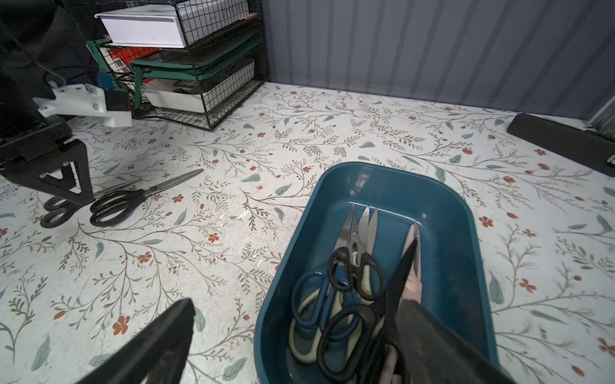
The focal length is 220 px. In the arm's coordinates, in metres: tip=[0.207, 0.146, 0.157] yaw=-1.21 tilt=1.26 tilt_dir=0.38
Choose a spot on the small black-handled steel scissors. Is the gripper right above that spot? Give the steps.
Small black-handled steel scissors: pixel (122, 202)
Spot straight below the gripper: (307, 368)
Error right in the image ≈ -0.290 m
Error up in the image ≈ 0.197 m
Image right, in the arm's axes = (cos(yaw), sin(yaw)) = (cos(-1.21), sin(-1.21)) = (0.353, -0.936)
Image up, in the arm's axes = (-sin(yaw), cos(yaw)) = (0.936, 0.353)
Move = error right · image right + error up · image up = -0.290 · (0.353, -0.936) + 0.197 · (0.936, 0.353) = (0.082, 0.341) m
Target = tip + move = (0.207, 0.146) + (0.082, 0.341) = (0.289, 0.487) m
Distance to move = √(0.082² + 0.341²) = 0.351 m
Lined up (within 0.02 m)? 0.351 ≥ 0.02, so no
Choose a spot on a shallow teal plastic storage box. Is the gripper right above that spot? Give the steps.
Shallow teal plastic storage box: pixel (408, 196)
Spot straight below the gripper: (307, 368)
Error right in the image ≈ 0.137 m
Error up in the image ≈ 0.163 m
Image right, in the arm's axes = (cos(yaw), sin(yaw)) = (cos(-1.21), sin(-1.21)) = (0.353, -0.936)
Image up, in the arm's axes = (-sin(yaw), cos(yaw)) = (0.936, 0.353)
Move = error right · image right + error up · image up = 0.137 · (0.353, -0.936) + 0.163 · (0.936, 0.353) = (0.201, -0.071) m
Target = tip + move = (0.207, 0.146) + (0.201, -0.071) = (0.408, 0.075) m
Distance to move = √(0.201² + (-0.071)²) = 0.213 m
Lined up (within 0.02 m)? 0.213 ≥ 0.02, so no
